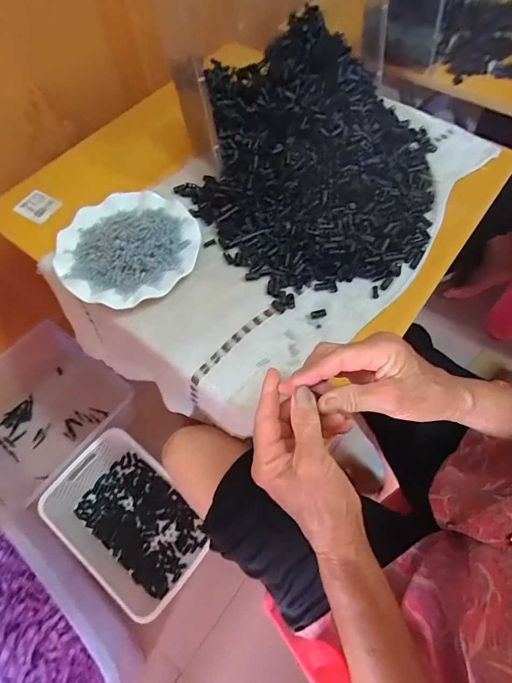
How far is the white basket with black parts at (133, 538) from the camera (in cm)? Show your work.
Edges: (74, 460), (184, 584)
True size ≈ 33.1 cm
Apparent size = √((184 - 74)² + (584 - 460)²) = 166 px
Focal length ≈ 390 px
Distance from the camera = focal length · true size / apparent size = 390 · 33.1 / 166 = 77.8 cm
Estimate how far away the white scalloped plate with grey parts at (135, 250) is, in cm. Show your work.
Edges: (54, 250), (199, 250)
True size ≈ 18.7 cm
Apparent size = 199 - 54 = 145 px
Distance from the camera = focal length · true size / apparent size = 390 · 18.7 / 145 = 50.3 cm
